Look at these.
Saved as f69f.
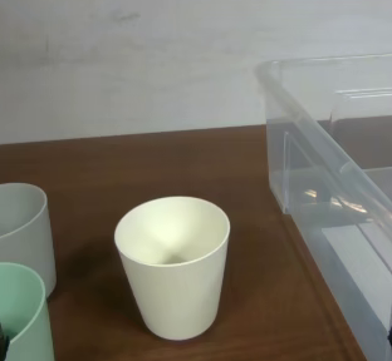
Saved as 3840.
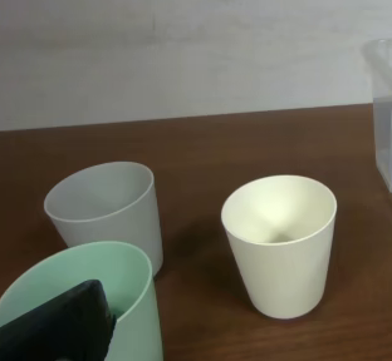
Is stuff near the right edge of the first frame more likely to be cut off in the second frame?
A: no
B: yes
B: yes
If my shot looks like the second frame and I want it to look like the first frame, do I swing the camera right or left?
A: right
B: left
A: right
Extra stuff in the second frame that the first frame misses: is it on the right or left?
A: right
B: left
B: left
